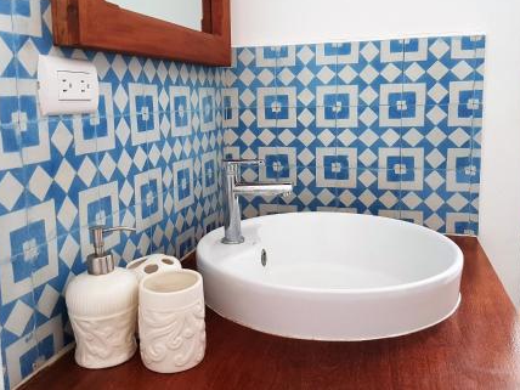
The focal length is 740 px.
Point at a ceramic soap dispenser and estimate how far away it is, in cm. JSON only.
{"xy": [103, 307], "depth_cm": 91.7}
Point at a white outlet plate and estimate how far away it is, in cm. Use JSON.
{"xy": [67, 85], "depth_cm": 96.4}
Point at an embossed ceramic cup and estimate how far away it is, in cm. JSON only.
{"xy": [171, 321], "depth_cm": 90.8}
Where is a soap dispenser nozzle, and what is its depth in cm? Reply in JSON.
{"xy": [100, 253], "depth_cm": 94.5}
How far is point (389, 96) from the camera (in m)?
1.445
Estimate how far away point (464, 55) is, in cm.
140.0
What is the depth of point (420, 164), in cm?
144.5
